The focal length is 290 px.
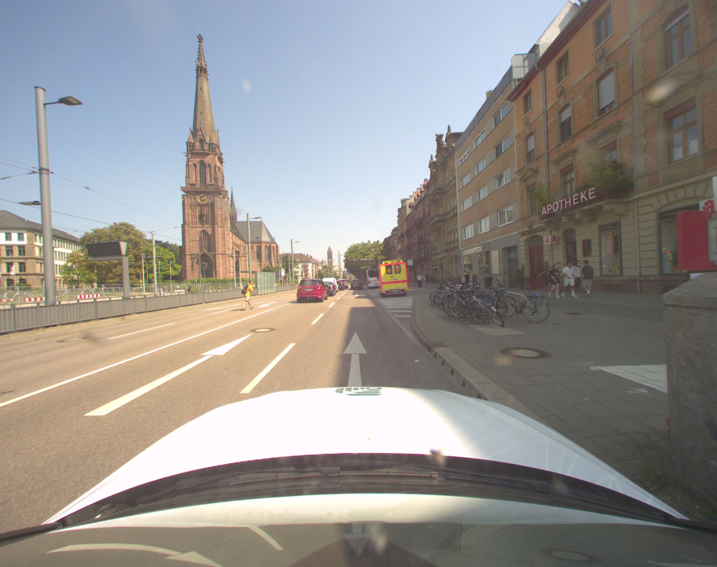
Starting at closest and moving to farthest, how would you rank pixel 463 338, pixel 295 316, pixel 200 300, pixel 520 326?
1. pixel 463 338
2. pixel 520 326
3. pixel 295 316
4. pixel 200 300

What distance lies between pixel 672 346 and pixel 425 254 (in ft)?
173

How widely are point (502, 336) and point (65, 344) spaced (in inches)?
471

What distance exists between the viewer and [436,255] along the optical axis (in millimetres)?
47379

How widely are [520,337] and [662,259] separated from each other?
11187 millimetres

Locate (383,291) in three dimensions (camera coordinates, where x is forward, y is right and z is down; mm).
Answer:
(21978, 1881, 609)

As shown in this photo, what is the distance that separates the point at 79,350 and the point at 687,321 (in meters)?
10.7

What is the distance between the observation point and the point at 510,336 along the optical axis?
6.47 metres

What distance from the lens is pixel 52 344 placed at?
8.49 m

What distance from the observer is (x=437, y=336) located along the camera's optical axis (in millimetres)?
6847

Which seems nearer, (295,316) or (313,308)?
(295,316)

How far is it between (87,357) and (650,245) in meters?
20.3

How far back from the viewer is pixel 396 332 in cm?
812

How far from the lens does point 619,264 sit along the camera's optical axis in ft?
48.7

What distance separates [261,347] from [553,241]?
763 inches

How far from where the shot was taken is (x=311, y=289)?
18.9 m

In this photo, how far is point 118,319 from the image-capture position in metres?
13.1

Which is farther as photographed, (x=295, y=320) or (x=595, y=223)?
(x=595, y=223)

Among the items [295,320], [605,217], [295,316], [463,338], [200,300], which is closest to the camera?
[463,338]

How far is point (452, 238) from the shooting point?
39867 mm

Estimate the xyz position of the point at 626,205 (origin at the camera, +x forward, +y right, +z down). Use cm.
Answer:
(1384, 1280, -366)

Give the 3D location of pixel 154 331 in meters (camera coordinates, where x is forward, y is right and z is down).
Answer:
(9.80, -7.03, 1.62)

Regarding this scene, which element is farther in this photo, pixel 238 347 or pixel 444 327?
pixel 444 327
